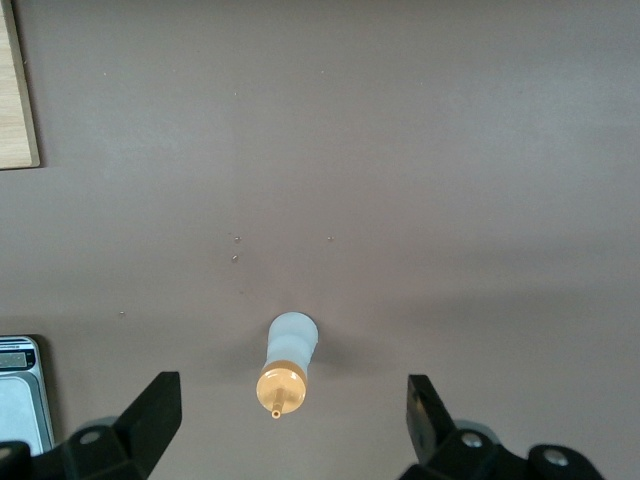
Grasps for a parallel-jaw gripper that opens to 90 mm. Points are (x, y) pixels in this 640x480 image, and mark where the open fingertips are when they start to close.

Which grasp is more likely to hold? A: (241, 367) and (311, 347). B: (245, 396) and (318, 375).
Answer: B

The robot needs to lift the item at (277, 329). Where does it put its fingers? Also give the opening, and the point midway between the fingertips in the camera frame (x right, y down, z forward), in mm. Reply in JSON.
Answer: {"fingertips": [[242, 397], [320, 371]], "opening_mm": 90, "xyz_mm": [-45, 154, 416]}

